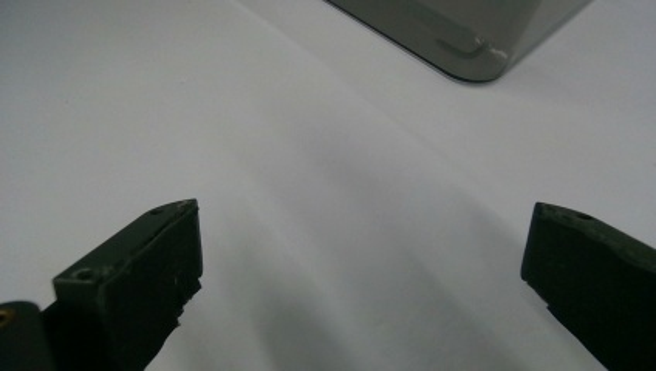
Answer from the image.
larger camera distance pixel column 157, row 136 or the box near column 464, row 47	the box near column 464, row 47
larger camera distance pixel column 291, row 331 or pixel column 262, row 135	pixel column 262, row 135
larger camera distance pixel column 314, row 88 or pixel column 508, row 203	pixel column 314, row 88
larger camera distance pixel column 34, row 231 or pixel column 144, row 289	pixel column 34, row 231
Euclidean pixel column 144, row 289–the box near column 464, row 47	19 cm
